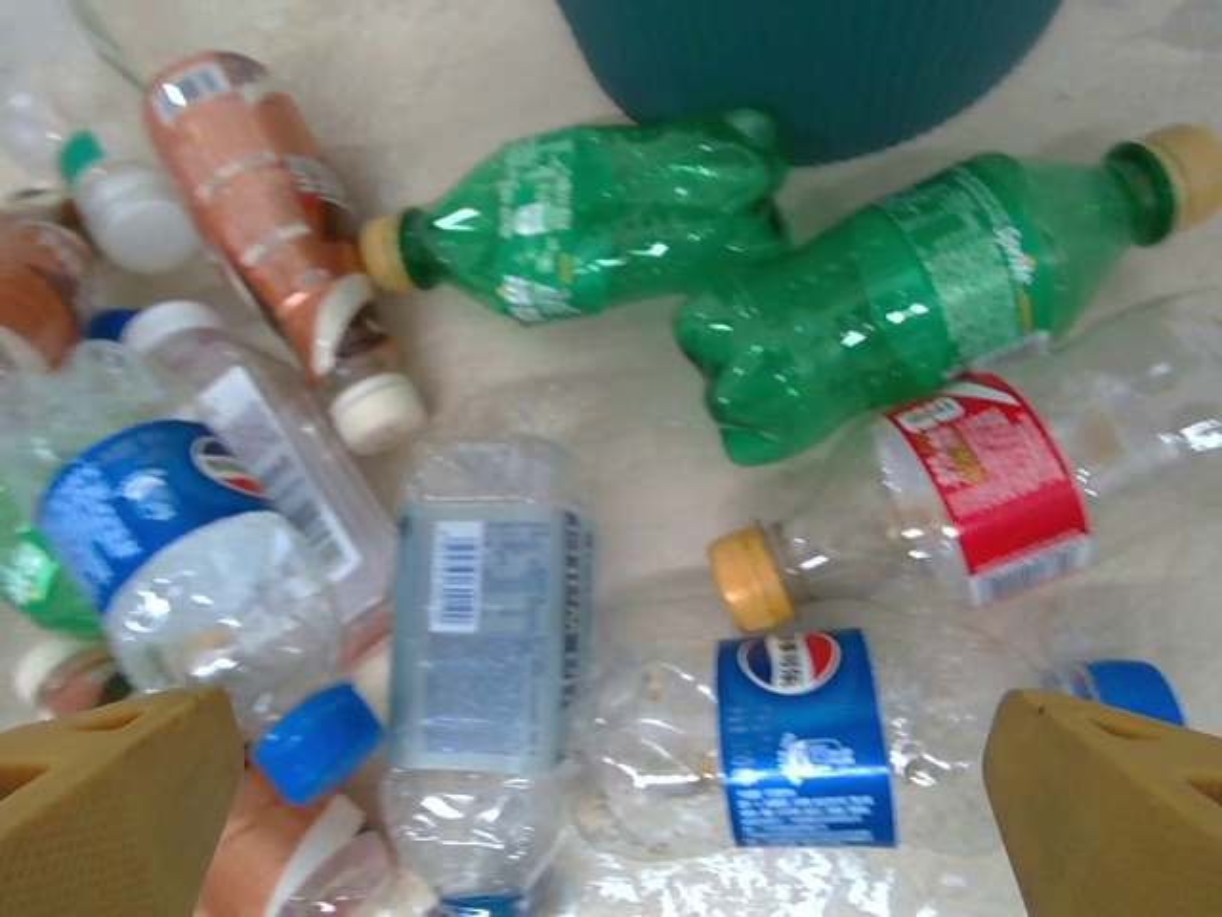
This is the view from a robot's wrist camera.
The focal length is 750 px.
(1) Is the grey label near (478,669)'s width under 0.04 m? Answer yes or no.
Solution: no
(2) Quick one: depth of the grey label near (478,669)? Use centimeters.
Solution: approx. 21.5 cm
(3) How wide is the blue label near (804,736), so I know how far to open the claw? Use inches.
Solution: approx. 1.6 in
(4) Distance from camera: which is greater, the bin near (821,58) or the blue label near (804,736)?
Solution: the bin
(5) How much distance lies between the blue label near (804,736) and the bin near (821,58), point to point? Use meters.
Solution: approx. 0.194 m
